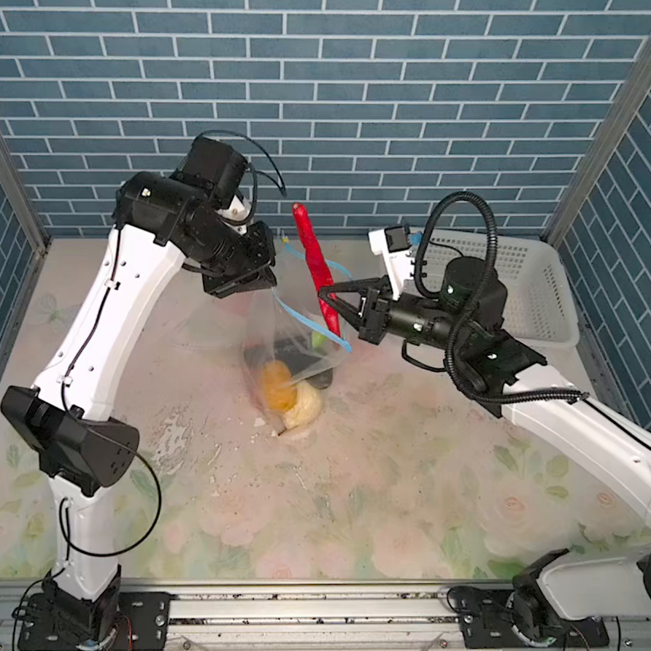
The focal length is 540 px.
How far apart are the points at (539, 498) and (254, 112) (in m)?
0.836
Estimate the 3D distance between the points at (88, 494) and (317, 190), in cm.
80.7
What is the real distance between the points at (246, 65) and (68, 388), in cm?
68.6
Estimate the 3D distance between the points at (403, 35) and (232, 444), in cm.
75.2
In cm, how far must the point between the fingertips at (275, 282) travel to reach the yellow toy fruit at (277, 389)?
20.1
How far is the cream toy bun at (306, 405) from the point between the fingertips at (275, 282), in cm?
25.8
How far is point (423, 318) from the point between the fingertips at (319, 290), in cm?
14.5
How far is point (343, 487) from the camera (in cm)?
88.1
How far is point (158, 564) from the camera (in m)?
0.804
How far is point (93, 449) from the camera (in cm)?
47.8
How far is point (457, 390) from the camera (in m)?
0.600
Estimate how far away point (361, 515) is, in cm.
85.2
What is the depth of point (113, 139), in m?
1.063
